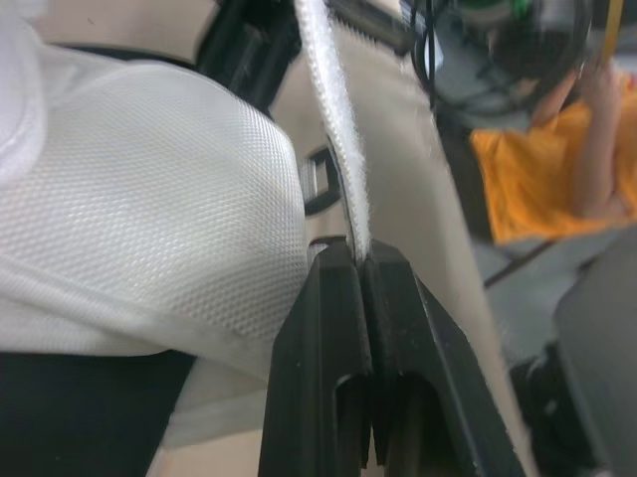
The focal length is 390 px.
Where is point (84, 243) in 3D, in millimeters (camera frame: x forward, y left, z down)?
(76, 47, 2)

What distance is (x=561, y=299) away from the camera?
275 mm

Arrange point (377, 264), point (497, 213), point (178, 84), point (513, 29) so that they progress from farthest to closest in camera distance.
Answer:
point (497, 213) > point (513, 29) > point (178, 84) > point (377, 264)

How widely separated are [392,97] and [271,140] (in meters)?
0.234

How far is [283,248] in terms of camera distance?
3.77 inches

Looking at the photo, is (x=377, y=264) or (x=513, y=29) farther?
(x=513, y=29)

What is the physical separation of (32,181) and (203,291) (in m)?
0.041

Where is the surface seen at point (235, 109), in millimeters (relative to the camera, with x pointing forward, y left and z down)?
(125, 27, -40)

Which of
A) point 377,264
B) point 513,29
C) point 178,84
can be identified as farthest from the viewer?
point 513,29

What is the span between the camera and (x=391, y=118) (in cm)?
30.8

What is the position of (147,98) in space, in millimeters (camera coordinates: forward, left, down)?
(112, 50, -39)

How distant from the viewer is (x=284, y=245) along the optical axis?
0.317ft

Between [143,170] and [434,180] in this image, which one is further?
[434,180]

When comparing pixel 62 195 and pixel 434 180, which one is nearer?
pixel 62 195

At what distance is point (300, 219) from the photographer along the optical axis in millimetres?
110

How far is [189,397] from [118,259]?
41mm

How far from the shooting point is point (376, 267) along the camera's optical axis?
74 mm

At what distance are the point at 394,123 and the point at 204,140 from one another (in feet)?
0.741

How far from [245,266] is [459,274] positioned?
0.190 meters

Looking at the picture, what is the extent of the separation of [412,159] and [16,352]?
0.261 meters

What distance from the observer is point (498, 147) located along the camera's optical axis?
40.86 inches

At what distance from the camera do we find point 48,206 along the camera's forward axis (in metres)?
0.076

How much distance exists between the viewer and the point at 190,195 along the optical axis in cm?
9.2
